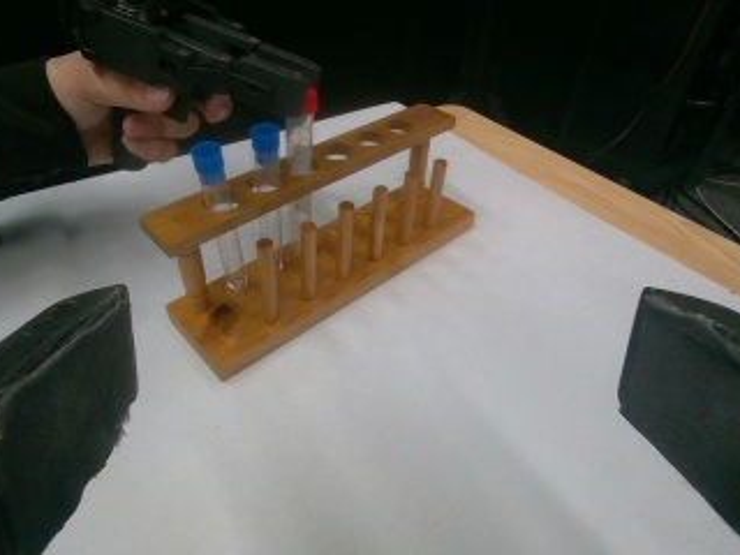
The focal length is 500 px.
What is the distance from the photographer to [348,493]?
24.6 centimetres

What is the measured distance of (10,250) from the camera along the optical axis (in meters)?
0.37

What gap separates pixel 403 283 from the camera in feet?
1.21

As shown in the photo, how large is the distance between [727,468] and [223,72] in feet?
0.87

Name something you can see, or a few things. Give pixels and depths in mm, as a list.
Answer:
- red-capped tube [301,146]: 303 mm
- wooden tube rack [345,271]: 337 mm

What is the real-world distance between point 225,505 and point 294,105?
0.21 metres

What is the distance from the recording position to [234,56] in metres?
0.29

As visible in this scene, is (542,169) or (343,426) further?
(542,169)

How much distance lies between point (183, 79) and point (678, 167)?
1.66 metres

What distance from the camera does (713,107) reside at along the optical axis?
1.45 metres

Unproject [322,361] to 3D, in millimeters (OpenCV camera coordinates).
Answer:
(-30, 52, 308)

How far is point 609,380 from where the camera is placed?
309 millimetres

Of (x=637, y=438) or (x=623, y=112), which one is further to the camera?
(x=623, y=112)

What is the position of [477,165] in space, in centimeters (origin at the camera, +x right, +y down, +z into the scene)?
(10.4, -11.0, 50.5)

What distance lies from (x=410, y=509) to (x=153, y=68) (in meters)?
0.26

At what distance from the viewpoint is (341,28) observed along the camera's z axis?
1259 mm

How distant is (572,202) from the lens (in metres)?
0.50
